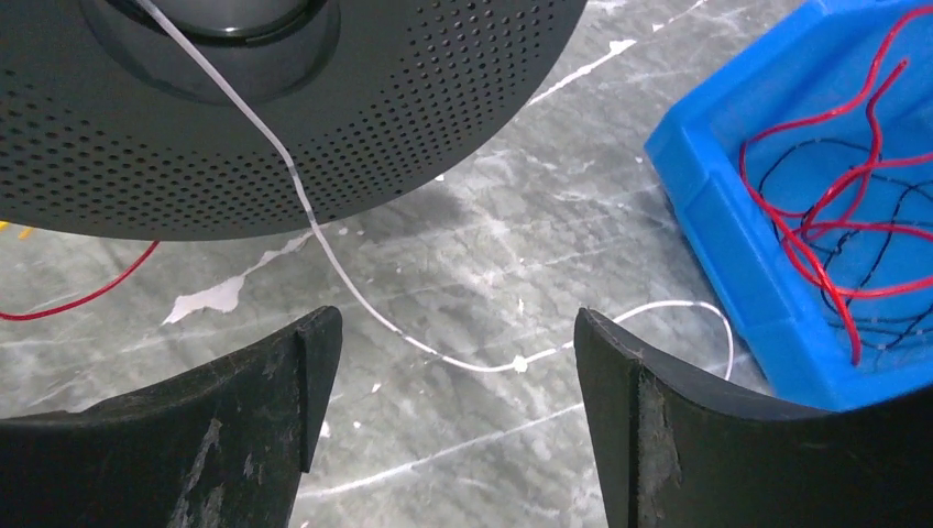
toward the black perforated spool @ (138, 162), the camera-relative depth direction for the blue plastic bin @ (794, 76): closer
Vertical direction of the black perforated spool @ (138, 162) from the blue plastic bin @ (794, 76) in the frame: down
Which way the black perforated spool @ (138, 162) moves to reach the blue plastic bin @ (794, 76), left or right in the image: right.
